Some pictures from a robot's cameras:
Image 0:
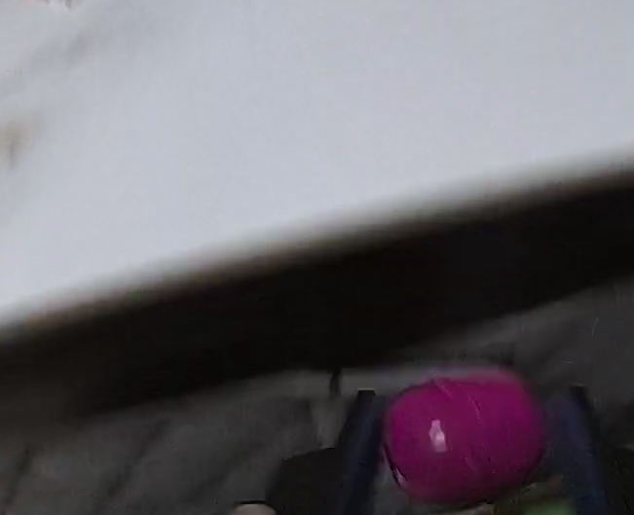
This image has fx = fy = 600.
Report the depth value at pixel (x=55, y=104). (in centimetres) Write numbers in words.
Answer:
Twenty-two centimetres
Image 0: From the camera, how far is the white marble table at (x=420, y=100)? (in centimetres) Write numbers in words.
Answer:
Seventeen centimetres
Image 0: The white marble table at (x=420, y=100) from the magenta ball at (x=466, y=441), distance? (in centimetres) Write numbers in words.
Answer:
Eleven centimetres
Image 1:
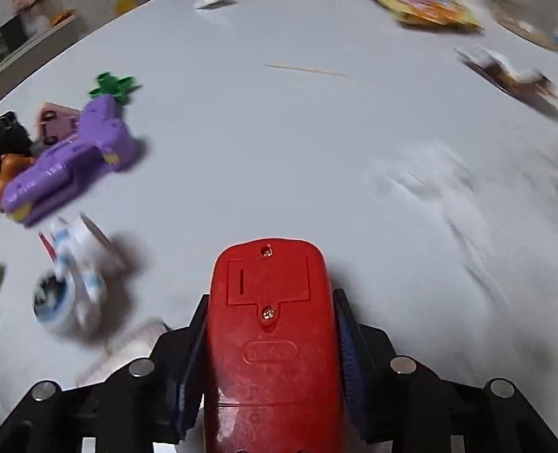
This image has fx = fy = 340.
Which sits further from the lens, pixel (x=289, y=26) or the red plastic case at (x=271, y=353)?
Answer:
Pixel (x=289, y=26)
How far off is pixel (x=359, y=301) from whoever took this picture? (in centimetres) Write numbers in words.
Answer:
Thirteen centimetres
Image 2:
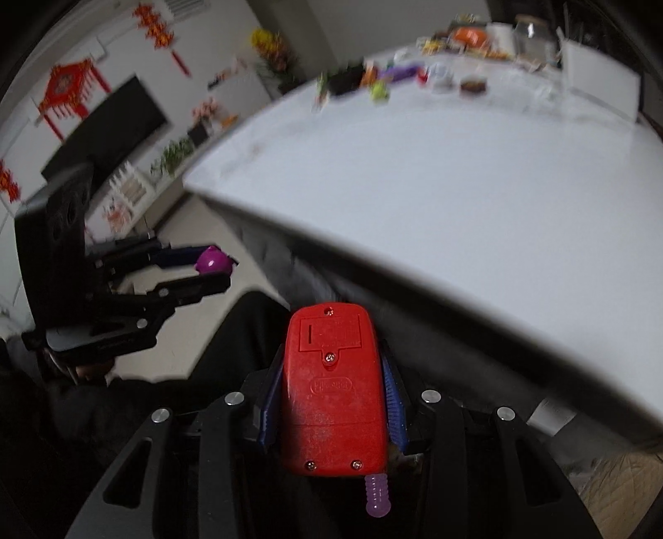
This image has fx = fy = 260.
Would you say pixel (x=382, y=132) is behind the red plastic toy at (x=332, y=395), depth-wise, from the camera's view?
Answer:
Yes
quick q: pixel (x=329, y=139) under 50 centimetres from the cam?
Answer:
Yes
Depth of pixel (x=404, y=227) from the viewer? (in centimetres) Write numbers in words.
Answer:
Fifteen centimetres
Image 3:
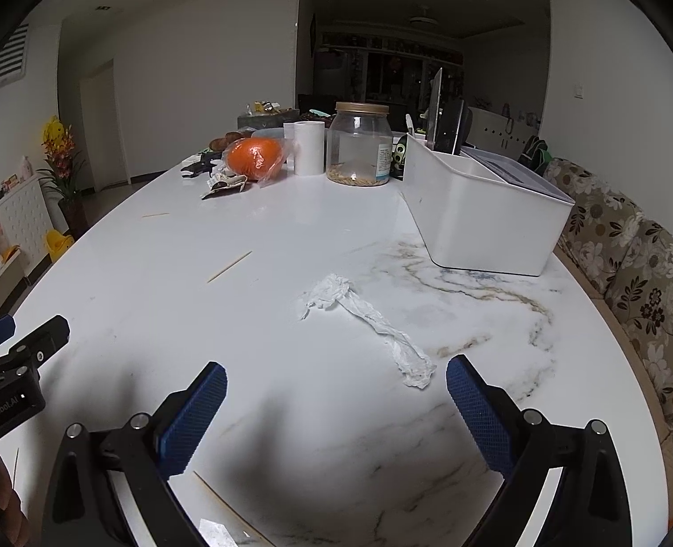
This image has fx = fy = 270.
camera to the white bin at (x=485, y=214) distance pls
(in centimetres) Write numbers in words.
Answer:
Twenty-three centimetres
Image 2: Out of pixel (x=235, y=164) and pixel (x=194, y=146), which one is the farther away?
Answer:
Pixel (x=194, y=146)
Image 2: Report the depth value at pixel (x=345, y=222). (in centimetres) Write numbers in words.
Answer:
Seventeen centimetres
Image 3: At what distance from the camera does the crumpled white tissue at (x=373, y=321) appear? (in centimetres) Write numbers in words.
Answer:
Twenty-one centimetres
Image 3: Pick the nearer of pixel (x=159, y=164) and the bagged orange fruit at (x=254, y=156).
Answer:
The bagged orange fruit at (x=254, y=156)
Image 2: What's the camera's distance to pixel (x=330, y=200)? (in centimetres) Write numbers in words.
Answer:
Nineteen centimetres
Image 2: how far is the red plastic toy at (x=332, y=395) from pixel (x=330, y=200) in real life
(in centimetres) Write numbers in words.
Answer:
Fourteen centimetres
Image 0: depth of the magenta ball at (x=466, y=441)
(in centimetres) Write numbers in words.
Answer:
Ten centimetres
